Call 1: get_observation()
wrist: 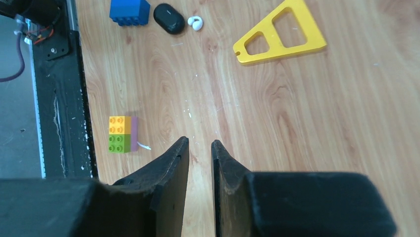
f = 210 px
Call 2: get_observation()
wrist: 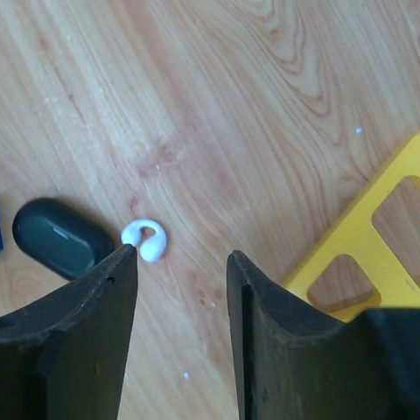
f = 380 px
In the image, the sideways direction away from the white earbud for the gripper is right.
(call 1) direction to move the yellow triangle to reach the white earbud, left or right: left
